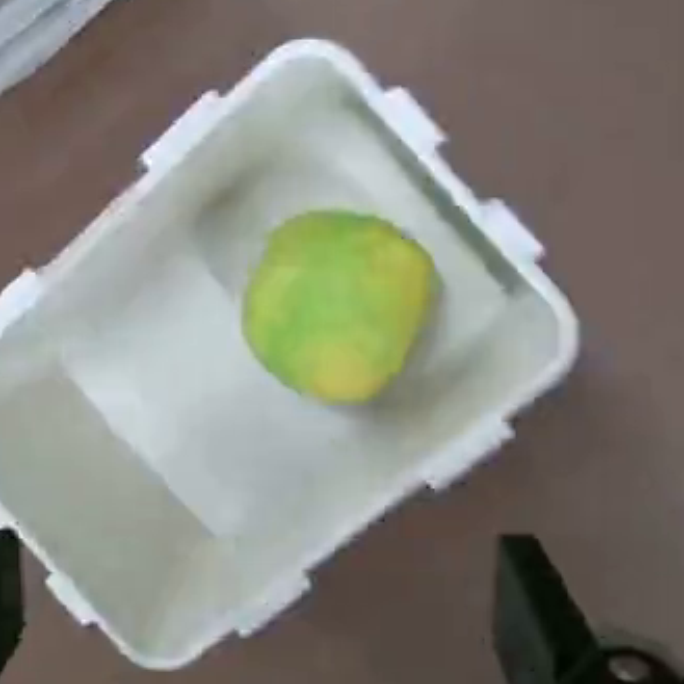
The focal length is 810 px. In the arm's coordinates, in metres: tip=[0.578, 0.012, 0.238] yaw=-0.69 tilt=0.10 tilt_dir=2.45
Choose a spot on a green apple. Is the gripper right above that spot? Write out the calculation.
Green apple: pixel (339, 304)
Spot straight below the gripper: (337, 351)
Offset right in the image ≈ 0.000 m
Offset up in the image ≈ 0.020 m
Image right, in the arm's axes = (cos(yaw), sin(yaw)) = (cos(-0.69), sin(-0.69)) = (0.771, -0.637)
Image up, in the arm's axes = (-sin(yaw), cos(yaw)) = (0.637, 0.771)
Move = offset right * image right + offset up * image up = 0.000 * (0.771, -0.637) + 0.020 * (0.637, 0.771) = (0.013, 0.015) m
New position = tip + move = (0.578, 0.012) + (0.013, 0.015) = (0.591, 0.027) m
Length of the move = sqrt(0.013^2 + 0.015^2) = 0.01985 m
Lined up (within 0.02 m)? 0.01985 < 0.02, so yes
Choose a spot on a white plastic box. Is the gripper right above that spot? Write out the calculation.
White plastic box: pixel (129, 204)
Spot straight below the gripper: (337, 351)
Offset right in the image ≈ -0.072 m
Offset up in the image ≈ 0.062 m
Image right, in the arm's axes = (cos(yaw), sin(yaw)) = (cos(-0.69), sin(-0.69)) = (0.771, -0.637)
Image up, in the arm's axes = (-sin(yaw), cos(yaw)) = (0.637, 0.771)
Move = offset right * image right + offset up * image up = -0.072 * (0.771, -0.637) + 0.062 * (0.637, 0.771) = (-0.016, 0.094) m
New position = tip + move = (0.578, 0.012) + (-0.016, 0.094) = (0.562, 0.106) m
Length of the move = sqrt((-0.016)^2 + 0.094^2) = 0.095 m
Lined up (within 0.02 m)? 0.095 >= 0.02, so no
